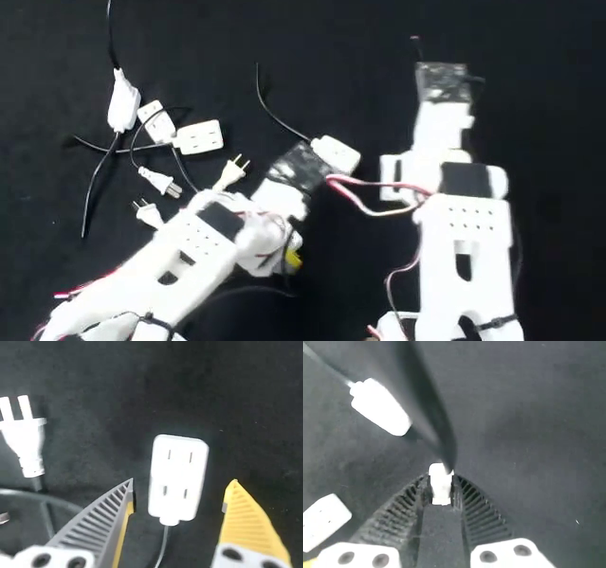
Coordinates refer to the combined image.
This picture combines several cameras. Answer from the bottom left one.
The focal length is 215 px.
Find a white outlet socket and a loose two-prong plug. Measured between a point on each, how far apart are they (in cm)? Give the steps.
White outlet socket: pixel (178, 478), depth ≈ 13.4 cm
Loose two-prong plug: pixel (23, 442), depth ≈ 13.9 cm
Difference in the image plane ≈ 10.2 cm
Depth difference = 13.9 - 13.4 = 0.5 cm
Total distance = sqrt(difference in the image plane^2 + depth difference^2) = sqrt(10.2^2 + 0.5^2) = 10.2 cm
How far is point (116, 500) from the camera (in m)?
0.106
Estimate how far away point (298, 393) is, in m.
0.133
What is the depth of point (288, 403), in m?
0.134
